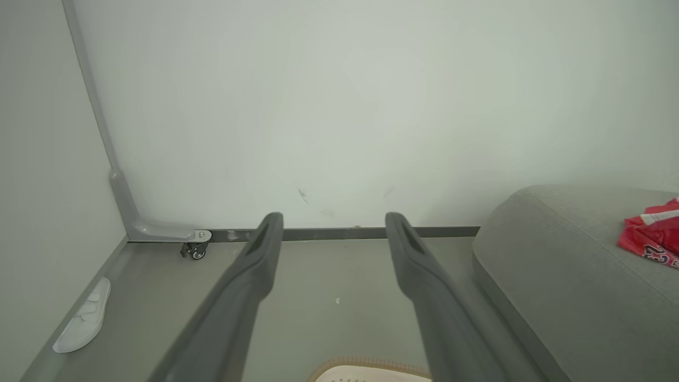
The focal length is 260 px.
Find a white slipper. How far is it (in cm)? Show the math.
Location: (83, 328)
Edges: (65, 352), (110, 291)
Size in the image = sqrt((110 - 65)**2 + (352 - 291)**2) = 76 px
True size ~ 14.3 cm
Distance from the camera = focal length * true size / size in the image = 260 * 14.3 / 76 = 48.9 cm
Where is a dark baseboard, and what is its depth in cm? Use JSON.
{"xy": [293, 234], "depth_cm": 82.4}
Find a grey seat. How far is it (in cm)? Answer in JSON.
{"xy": [585, 297], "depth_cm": 43.4}
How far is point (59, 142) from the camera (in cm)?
44.1
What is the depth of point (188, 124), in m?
0.602
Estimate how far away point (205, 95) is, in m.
0.577
